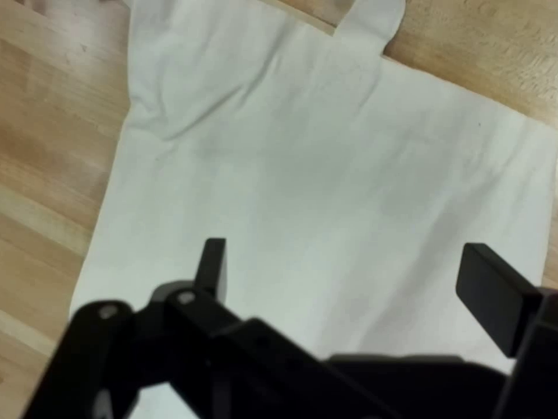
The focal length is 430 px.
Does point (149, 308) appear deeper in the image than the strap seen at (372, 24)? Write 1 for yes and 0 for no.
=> 0
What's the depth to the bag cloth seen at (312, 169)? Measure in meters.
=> 0.221 m
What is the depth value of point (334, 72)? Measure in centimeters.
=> 21.2 cm
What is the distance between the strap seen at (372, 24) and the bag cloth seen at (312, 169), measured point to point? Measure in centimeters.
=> 7.5 cm
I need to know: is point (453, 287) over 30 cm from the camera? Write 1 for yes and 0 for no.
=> 0
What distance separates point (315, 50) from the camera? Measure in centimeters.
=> 21.2 cm
